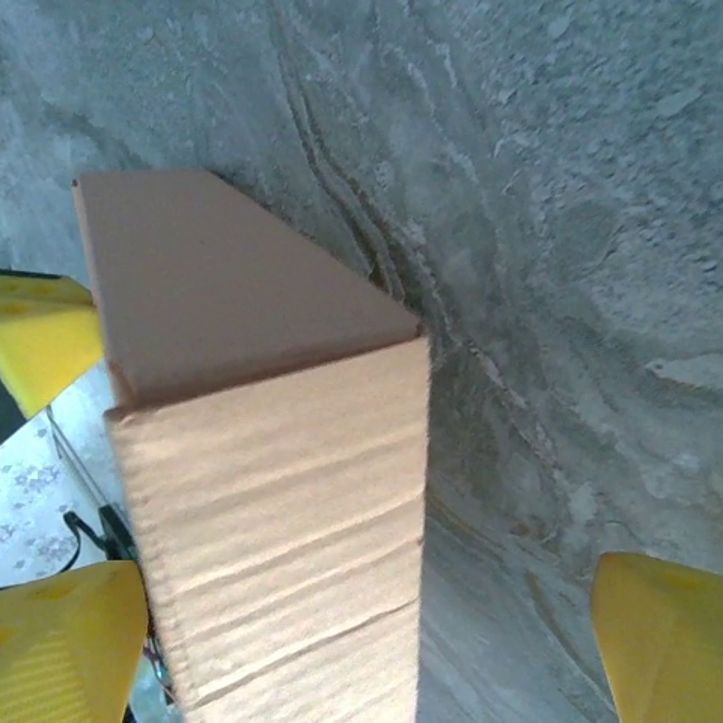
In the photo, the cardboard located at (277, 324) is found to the left of the gripper.
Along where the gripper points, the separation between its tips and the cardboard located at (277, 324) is 1.4 centimetres.
